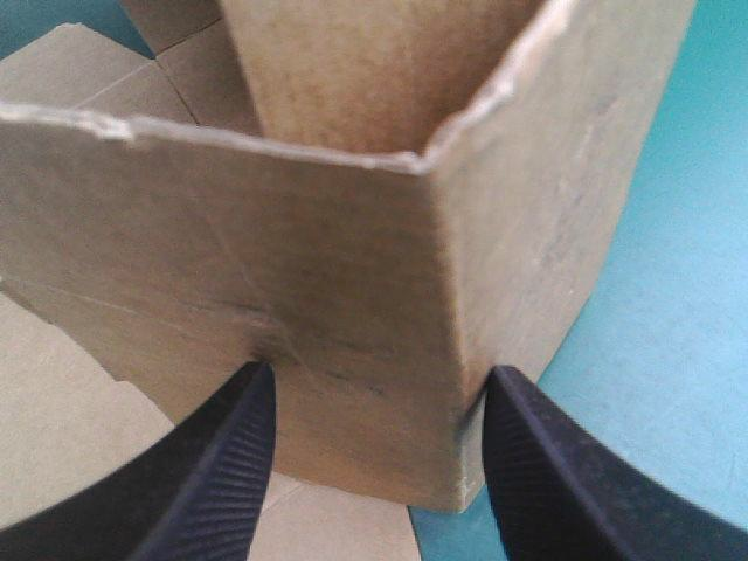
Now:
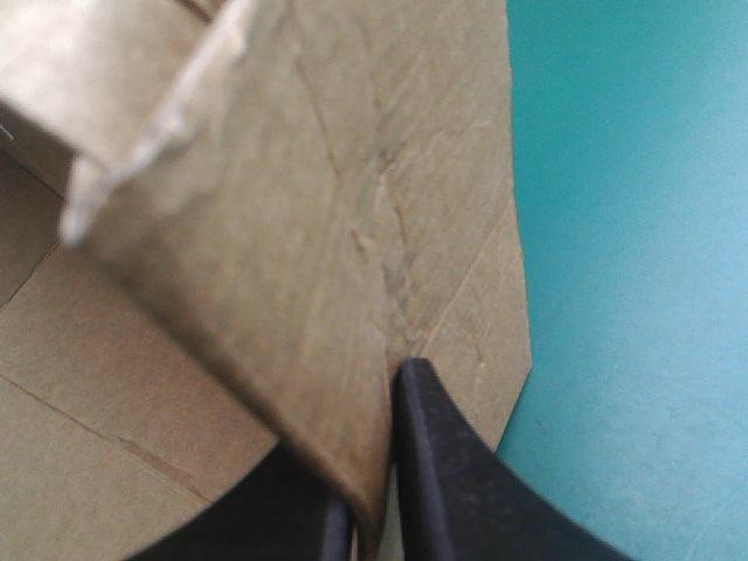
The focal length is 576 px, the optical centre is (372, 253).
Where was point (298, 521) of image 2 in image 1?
on the gripper
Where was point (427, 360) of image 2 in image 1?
moved
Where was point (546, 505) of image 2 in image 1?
on the gripper
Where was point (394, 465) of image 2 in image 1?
on the gripper
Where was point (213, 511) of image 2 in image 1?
on the gripper
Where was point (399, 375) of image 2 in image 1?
on the gripper
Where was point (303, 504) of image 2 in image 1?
on the gripper
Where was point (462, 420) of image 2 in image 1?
on the gripper
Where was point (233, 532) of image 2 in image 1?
on the gripper
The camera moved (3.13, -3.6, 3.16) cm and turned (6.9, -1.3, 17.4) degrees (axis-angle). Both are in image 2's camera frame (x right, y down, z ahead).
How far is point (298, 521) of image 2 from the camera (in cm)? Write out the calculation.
Same point in image 1: it moves with the camera, so can't triangulate
Depth ~ 6.6 cm
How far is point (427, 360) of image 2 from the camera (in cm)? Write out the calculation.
Same point in image 1: it moved, so can't triangulate
Depth ~ 11.4 cm
